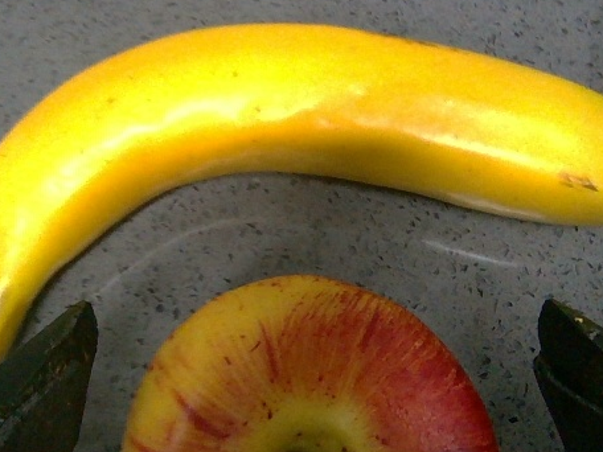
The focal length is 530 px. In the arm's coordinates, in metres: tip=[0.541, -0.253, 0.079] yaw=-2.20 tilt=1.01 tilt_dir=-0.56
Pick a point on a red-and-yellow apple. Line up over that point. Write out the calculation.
Red-and-yellow apple: at (314, 410)
Going straight down, the gripper lands at: (306, 310)
Offset right in the picture: about 0.001 m
Offset up in the picture: about -0.020 m
Picture right, in the arm's axes = (cos(yaw), sin(yaw)) = (cos(-2.20), sin(-2.20)) = (-0.589, -0.808)
Picture up, in the arm's axes = (-sin(yaw), cos(yaw)) = (0.808, -0.589)
Move = offset right * picture right + offset up * picture up = 0.001 * (-0.589, -0.808) + (-0.020) * (0.808, -0.589) = (-0.017, 0.011) m
New position = tip + move = (0.541, -0.253) + (-0.017, 0.011) = (0.524, -0.242) m
Distance to move = sqrt((-0.017)^2 + 0.011^2) = 0.02025 m
Lined up before the move (within 0.02 m)? 0.02025 >= 0.02, so no
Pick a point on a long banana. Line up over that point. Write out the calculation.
Long banana: at (300, 132)
Going straight down, the gripper lands at: (306, 310)
Offset right in the picture: about 0.001 m
Offset up in the picture: about 0.050 m
Picture right, in the arm's axes = (cos(yaw), sin(yaw)) = (cos(-2.20), sin(-2.20)) = (-0.589, -0.808)
Picture up, in the arm's axes = (-sin(yaw), cos(yaw)) = (0.808, -0.589)
Move = offset right * picture right + offset up * picture up = 0.001 * (-0.589, -0.808) + 0.050 * (0.808, -0.589) = (0.040, -0.030) m
New position = tip + move = (0.541, -0.253) + (0.040, -0.030) = (0.581, -0.283) m
Distance to move = sqrt(0.040^2 + (-0.030)^2) = 0.050 m
Lined up before the move (within 0.02 m)? 0.050 >= 0.02, so no
